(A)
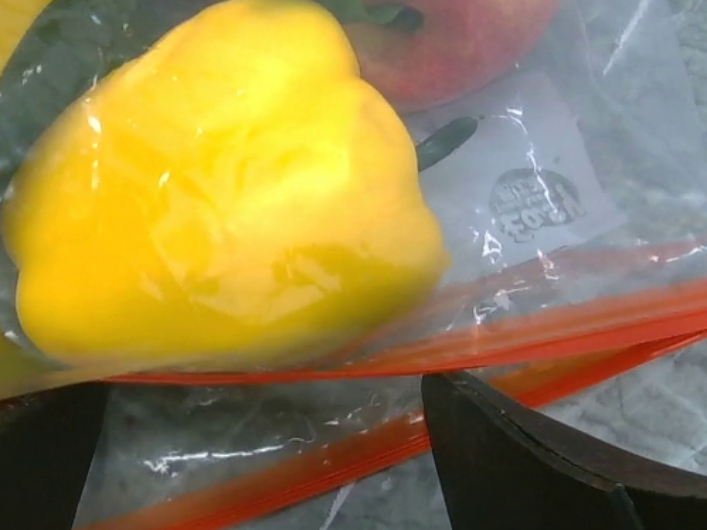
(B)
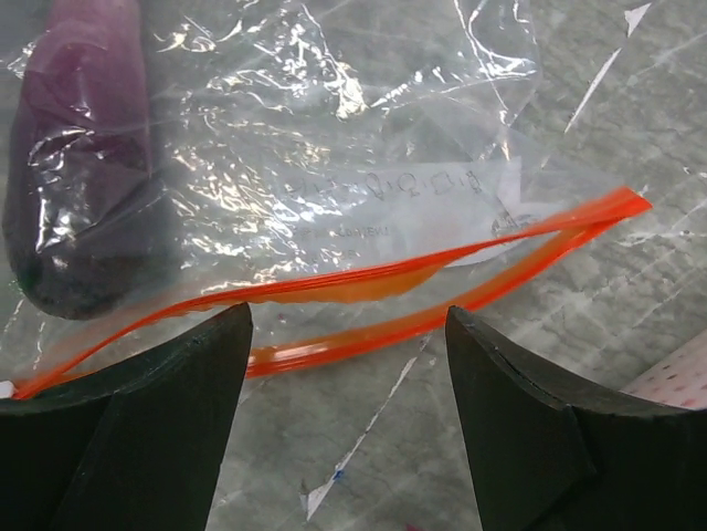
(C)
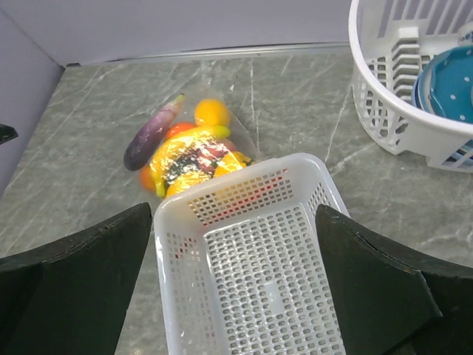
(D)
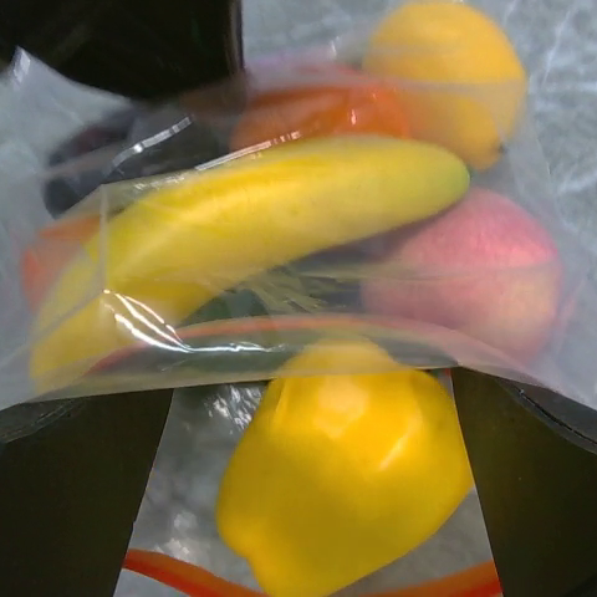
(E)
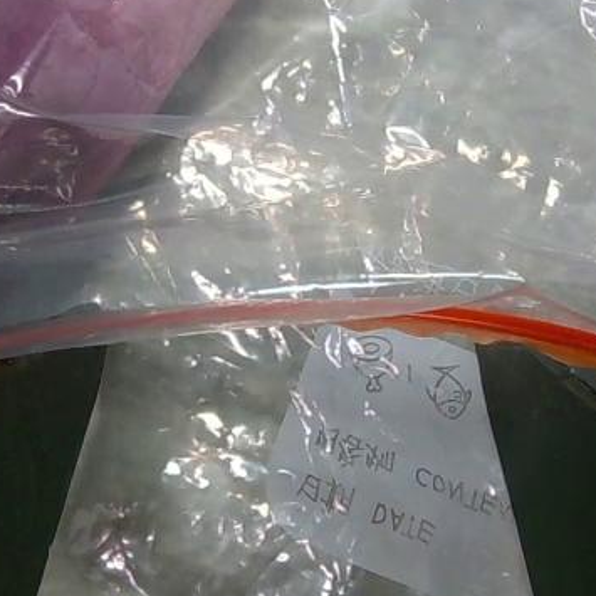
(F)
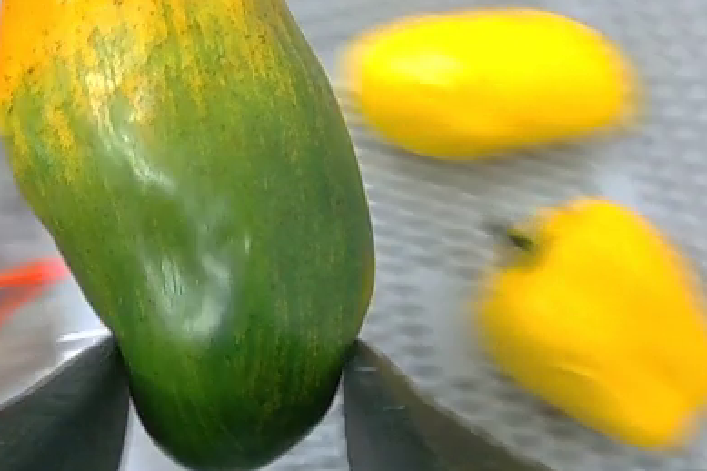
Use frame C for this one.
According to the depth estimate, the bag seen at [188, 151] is 49.3 cm from the camera.
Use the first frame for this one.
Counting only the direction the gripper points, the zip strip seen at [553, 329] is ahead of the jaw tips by 1.4 cm.
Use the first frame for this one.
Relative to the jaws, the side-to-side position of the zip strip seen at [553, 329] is 8.1 cm to the right.
